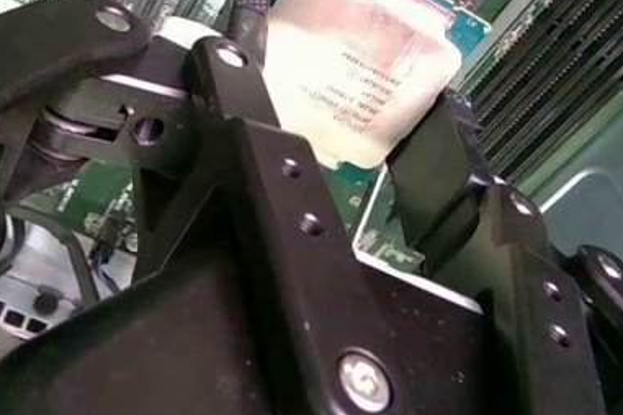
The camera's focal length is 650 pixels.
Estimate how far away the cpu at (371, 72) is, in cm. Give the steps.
Actual size ≈ 4.2 cm
Edges: (269, 10), (427, 106)
Size in pixels = √((427 - 269)² + (106 - 10)²) = 185 px
Depth = focal length · actual size / size in pixels = 650 · 4.2 / 185 = 14.8 cm
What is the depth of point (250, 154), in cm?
8.4
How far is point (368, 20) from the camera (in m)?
0.14
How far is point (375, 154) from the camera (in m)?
0.16
